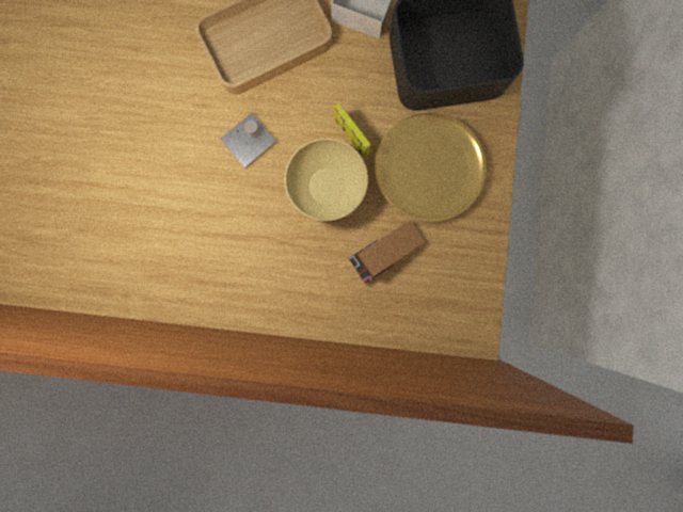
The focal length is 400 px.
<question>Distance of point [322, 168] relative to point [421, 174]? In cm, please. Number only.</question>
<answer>19.8</answer>
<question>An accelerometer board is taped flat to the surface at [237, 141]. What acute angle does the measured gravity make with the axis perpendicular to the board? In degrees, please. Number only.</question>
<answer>0</answer>
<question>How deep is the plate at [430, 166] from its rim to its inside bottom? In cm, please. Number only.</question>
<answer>1.3</answer>
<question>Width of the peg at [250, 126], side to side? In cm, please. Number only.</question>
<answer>2.6</answer>
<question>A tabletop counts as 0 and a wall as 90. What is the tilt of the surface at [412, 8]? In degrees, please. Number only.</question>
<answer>90</answer>
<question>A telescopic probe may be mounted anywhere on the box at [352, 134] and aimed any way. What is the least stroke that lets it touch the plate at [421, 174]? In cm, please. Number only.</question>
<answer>1.4</answer>
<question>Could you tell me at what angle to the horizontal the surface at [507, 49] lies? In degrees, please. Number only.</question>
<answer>90</answer>
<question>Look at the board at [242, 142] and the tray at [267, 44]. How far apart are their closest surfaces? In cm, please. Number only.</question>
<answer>4.9</answer>
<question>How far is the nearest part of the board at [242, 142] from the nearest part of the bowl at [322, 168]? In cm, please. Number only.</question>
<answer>7.3</answer>
